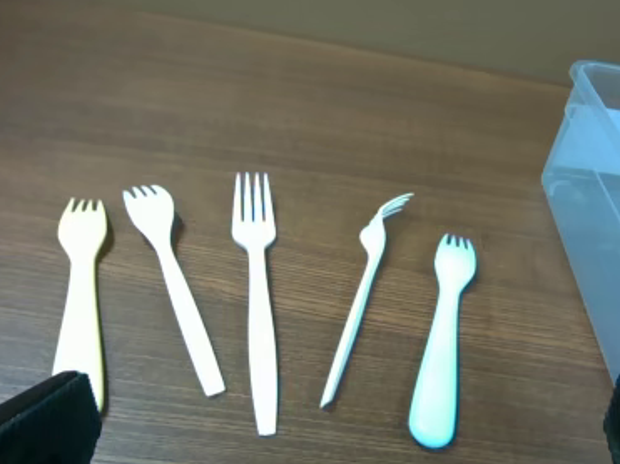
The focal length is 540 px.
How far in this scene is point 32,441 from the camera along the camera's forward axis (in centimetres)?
8.2

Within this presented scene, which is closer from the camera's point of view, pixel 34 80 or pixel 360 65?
pixel 34 80

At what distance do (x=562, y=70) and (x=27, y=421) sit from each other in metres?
0.62

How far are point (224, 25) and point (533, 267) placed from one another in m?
0.42

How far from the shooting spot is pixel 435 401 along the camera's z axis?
0.27 metres

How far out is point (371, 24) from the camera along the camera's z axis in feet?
1.89

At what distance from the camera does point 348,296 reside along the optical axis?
32.0 centimetres

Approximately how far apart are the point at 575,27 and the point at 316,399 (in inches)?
19.26

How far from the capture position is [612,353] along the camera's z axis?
0.964 feet

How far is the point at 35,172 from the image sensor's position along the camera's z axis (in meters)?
0.38

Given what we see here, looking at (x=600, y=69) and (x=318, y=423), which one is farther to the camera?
(x=600, y=69)

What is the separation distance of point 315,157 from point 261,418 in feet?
0.73

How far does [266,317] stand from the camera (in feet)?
0.98

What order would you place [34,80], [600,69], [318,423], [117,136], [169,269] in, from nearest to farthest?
[318,423], [169,269], [600,69], [117,136], [34,80]

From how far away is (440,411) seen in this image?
261 mm

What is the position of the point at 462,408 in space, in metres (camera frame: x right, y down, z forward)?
(0.077, 0.089, 0.272)

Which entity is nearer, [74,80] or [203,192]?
[203,192]

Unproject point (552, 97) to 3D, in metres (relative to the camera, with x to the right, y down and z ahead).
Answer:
(0.260, -0.144, 0.554)

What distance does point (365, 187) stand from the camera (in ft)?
1.31

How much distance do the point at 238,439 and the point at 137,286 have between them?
108mm

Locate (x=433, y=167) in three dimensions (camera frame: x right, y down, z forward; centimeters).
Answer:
(10.1, -5.2, 43.1)

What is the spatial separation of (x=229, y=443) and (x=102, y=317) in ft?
0.32

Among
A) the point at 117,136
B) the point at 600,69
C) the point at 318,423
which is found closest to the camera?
the point at 318,423
